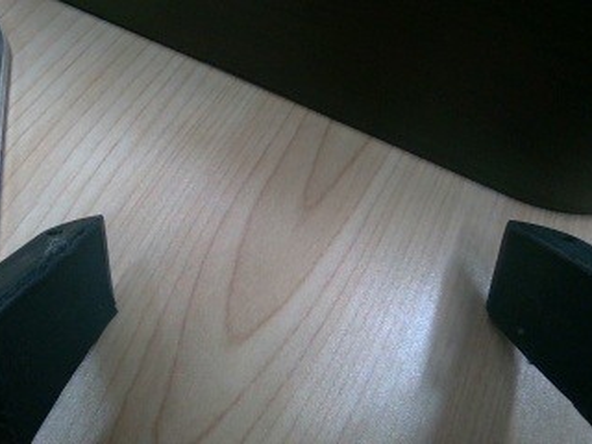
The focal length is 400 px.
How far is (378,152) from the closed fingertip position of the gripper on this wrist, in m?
0.036

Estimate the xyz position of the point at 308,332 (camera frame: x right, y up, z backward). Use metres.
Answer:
(0.003, -0.025, -0.094)

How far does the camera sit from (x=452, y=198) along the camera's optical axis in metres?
0.112

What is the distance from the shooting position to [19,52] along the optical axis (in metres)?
0.123

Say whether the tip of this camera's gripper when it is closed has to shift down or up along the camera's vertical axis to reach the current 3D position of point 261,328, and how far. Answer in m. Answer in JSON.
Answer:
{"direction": "down", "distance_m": 0.017}

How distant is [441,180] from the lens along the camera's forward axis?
114mm

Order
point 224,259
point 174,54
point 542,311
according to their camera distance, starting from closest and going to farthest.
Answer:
point 542,311
point 224,259
point 174,54

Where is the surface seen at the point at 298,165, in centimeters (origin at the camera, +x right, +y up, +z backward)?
(0.1, 1.6, -11.3)

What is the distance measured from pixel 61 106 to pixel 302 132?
0.073 m

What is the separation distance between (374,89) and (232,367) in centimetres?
7.5

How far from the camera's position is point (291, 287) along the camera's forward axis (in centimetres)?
9.8

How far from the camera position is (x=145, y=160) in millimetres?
110

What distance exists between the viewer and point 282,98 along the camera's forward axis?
122 mm

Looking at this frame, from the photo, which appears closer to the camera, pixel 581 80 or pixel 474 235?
pixel 581 80

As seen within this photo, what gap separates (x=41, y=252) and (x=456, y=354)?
89 mm

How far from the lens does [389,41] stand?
9.0cm

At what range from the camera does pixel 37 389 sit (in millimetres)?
61

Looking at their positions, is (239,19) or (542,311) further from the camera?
(239,19)

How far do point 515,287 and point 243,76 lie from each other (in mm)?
92

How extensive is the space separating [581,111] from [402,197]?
0.137ft

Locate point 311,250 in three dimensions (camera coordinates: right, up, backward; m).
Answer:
(0.004, -0.007, -0.102)

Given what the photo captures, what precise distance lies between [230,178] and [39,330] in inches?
2.41

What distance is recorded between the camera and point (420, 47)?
0.289 feet

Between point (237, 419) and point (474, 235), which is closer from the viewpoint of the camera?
point (237, 419)

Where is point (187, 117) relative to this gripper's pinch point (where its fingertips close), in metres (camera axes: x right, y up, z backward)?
(-0.032, 0.039, -0.003)

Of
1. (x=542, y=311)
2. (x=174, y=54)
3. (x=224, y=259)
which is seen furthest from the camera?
(x=174, y=54)

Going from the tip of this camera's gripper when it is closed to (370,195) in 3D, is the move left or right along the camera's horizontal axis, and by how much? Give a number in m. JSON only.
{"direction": "right", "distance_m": 0.020}
